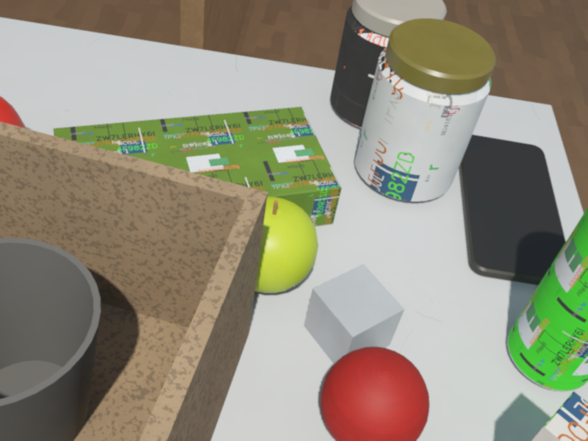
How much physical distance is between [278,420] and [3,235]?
0.19 meters

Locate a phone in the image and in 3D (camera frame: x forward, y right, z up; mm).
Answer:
[509, 210], at (496, 160, 7)

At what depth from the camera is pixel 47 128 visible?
50.7 cm

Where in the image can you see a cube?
(352, 313)

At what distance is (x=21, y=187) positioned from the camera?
1.128ft

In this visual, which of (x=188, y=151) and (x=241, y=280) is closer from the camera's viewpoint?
(x=241, y=280)

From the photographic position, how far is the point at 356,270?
1.304 ft

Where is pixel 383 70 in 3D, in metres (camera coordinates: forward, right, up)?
(0.448, 0.060, 0.101)

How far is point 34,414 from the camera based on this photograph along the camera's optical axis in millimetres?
280

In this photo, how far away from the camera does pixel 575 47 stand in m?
2.29

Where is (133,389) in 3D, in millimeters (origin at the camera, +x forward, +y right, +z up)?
(365, -88, -92)

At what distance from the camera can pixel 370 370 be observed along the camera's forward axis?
1.085 ft

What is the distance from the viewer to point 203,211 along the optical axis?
0.32m

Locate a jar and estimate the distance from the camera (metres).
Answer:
(423,108), 0.434 metres

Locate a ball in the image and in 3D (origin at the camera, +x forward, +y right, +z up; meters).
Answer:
(375,397), at (0.323, 0.039, -0.086)

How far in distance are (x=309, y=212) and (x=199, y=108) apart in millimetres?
153

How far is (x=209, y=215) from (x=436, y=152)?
200 mm

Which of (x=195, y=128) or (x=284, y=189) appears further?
(x=195, y=128)

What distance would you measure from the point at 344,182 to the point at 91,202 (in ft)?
0.72

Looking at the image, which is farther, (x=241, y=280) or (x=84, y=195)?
(x=84, y=195)

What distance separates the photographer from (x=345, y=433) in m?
0.33
